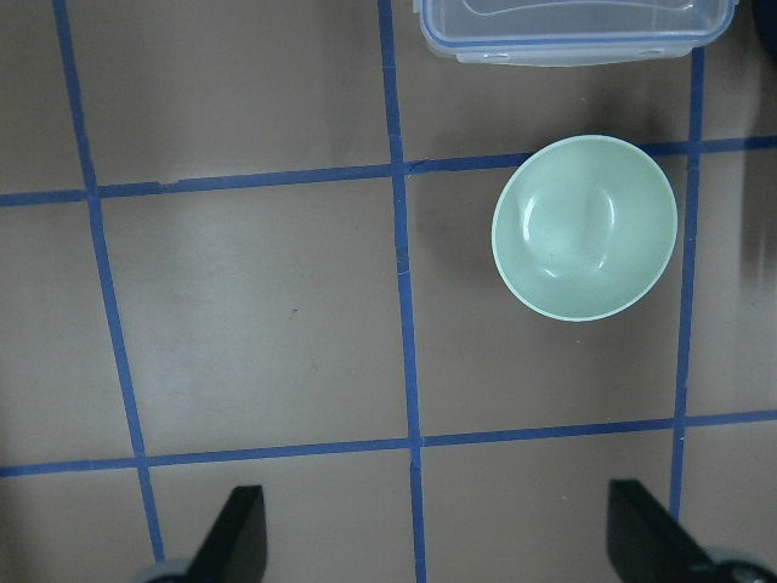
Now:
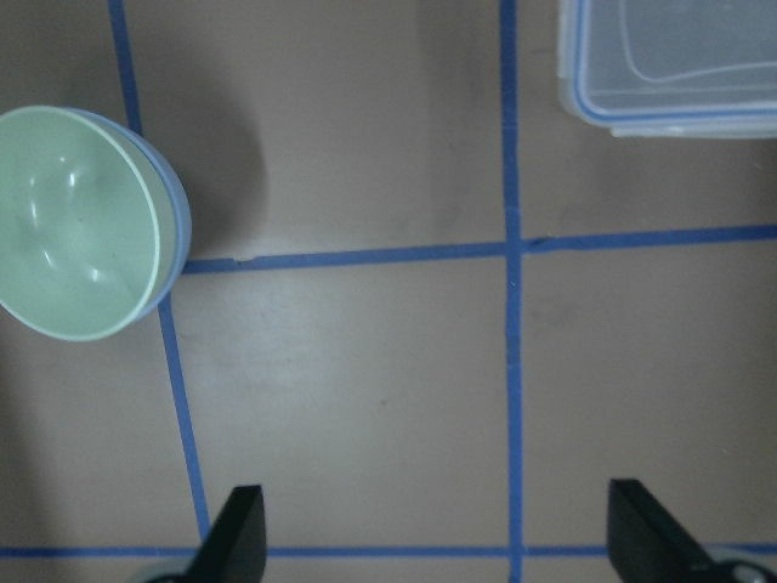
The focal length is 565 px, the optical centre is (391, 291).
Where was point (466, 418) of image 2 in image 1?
[366, 321]
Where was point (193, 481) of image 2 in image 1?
[125, 392]
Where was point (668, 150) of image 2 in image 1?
[515, 85]
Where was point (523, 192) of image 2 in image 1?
[403, 122]
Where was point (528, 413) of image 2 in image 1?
[418, 314]
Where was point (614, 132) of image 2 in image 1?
[460, 59]
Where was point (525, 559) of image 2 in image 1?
[423, 449]
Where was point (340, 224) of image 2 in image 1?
[251, 151]
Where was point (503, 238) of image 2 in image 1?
[389, 161]
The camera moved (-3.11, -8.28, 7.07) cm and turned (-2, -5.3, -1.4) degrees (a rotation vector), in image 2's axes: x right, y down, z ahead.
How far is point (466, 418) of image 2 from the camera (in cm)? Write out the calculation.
Match in image 1: (366, 321)
Lens distortion: small
Corrected for the turn = (366, 321) rotated by (2, 5.3, 1.4) degrees = (418, 301)
Parallax in y = 301 - 418 = -117 px
Pixels from centre = 301 - 291 = 10 px
Depth = (focal length · move down - pixels from centre · move ahead) / parallax = (565 · (-8.28) - 10 · 7.07) / (-117) = (-4678.2 - 70.7) / (-117) = -4748.9 / (-117) = 40.6 cm
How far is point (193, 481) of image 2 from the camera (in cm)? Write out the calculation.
Match in image 1: (125, 392)
Lens distortion: small
Corrected for the turn = (125, 392) rotated by (2, 5.3, 1.4) degrees = (186, 363)
Parallax in y = 363 - 481 = -118 px
Pixels from centre = 363 - 291 = 72 px
Depth = (focal length · move down - pixels from centre · move ahead) / parallax = (565 · (-8.28) - 72 · 7.07) / (-118) = (-4678.2 - 509.04) / (-118) = -5187.24 / (-118) = 44.0 cm
